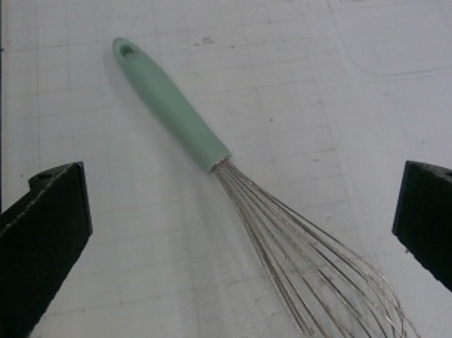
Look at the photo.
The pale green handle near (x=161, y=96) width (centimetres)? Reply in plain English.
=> The pale green handle near (x=161, y=96): about 2.3 cm.
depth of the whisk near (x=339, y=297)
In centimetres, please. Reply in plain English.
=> Roughly 21.0 cm from the viewpoint.
